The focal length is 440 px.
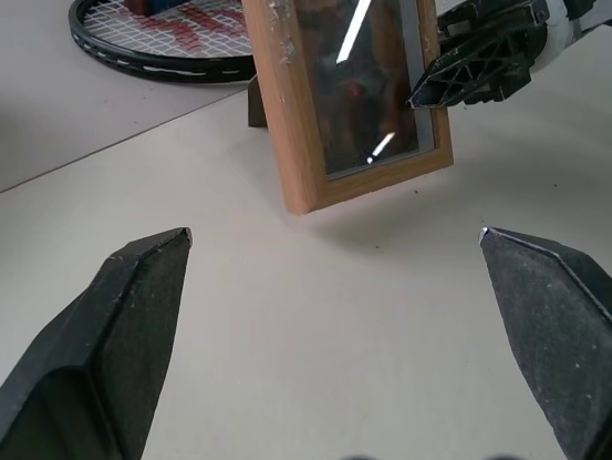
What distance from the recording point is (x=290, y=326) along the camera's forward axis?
0.20m

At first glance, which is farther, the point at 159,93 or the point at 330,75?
the point at 159,93

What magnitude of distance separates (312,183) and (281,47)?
6.4cm

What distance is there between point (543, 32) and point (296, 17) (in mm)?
148

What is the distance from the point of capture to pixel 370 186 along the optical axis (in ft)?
0.75

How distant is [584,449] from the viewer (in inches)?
2.68

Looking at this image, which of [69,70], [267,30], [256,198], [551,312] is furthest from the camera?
[69,70]

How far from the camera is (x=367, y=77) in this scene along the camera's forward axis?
21.9 cm

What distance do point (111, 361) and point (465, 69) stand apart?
225 mm

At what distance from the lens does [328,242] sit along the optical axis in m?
0.24

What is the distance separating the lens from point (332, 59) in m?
0.21

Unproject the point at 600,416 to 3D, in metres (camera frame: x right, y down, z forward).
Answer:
(0.044, 0.028, 0.066)

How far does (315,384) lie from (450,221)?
0.447 ft

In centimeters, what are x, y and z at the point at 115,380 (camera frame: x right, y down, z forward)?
(-2.8, 2.2, 6.4)

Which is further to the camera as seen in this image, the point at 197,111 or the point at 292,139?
the point at 197,111

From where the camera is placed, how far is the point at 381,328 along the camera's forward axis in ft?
0.67

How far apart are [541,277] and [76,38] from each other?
38.2 cm

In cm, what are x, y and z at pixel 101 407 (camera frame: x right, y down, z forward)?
(-2.9, 2.5, 6.2)

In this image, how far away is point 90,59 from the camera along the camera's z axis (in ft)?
1.10

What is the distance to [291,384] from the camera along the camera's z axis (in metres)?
0.18

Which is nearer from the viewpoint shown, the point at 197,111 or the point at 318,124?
the point at 318,124

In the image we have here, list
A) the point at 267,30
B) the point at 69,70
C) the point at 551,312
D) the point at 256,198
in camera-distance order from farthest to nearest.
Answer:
1. the point at 69,70
2. the point at 256,198
3. the point at 267,30
4. the point at 551,312

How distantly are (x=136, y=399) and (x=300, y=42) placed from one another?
0.569 feet
